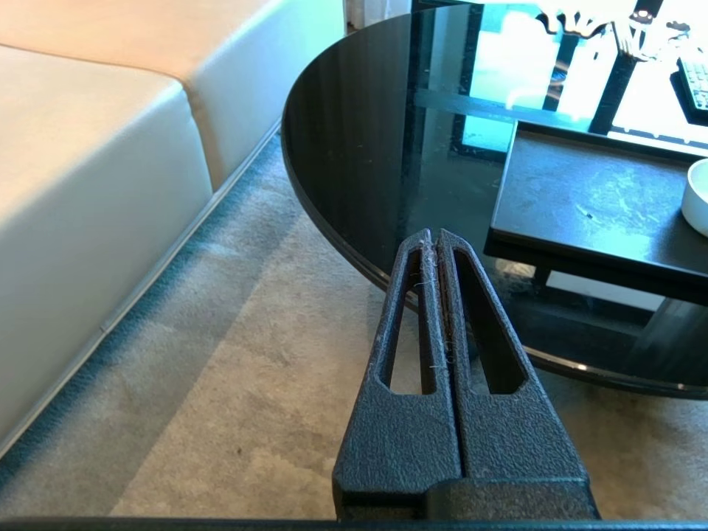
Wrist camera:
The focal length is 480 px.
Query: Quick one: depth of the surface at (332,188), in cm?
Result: 59.6 cm
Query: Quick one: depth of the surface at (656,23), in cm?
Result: 96.5 cm
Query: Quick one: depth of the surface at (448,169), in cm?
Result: 62.2 cm
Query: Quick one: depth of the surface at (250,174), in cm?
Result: 136.5 cm
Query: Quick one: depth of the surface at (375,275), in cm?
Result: 49.8 cm
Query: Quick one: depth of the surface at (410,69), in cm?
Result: 81.6 cm
